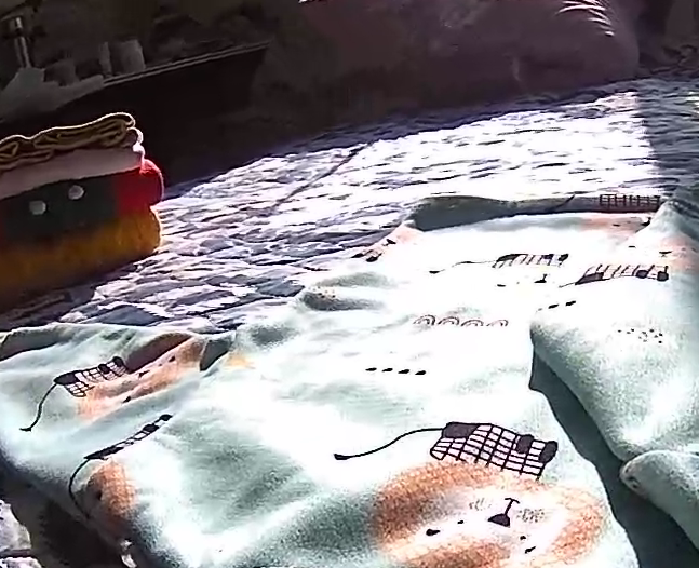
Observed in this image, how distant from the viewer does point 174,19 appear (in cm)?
228.2

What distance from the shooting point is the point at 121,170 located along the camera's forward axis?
2.179ft

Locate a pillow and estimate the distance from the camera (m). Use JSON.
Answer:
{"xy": [468, 12], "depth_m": 1.362}

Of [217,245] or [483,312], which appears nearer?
[483,312]

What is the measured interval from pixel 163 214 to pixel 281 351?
576 mm

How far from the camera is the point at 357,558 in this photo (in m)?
0.213

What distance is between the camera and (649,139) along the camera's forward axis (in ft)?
2.505

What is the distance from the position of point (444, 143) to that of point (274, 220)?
1.102 ft

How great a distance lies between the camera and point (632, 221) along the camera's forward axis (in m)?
0.457

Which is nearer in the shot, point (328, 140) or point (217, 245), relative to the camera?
point (217, 245)

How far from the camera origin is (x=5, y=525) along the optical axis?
0.933 ft

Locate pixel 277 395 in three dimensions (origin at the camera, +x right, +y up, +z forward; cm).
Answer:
(-2.9, -4.4, 31.8)

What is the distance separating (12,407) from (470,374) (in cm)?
23.0

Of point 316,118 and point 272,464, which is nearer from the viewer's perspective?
point 272,464

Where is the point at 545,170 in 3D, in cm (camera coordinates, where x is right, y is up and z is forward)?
(15.8, 9.7, 65.0)

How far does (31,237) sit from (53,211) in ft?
0.090

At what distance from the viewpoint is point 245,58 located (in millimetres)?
1932

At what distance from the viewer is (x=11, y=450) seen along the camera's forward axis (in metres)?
0.324
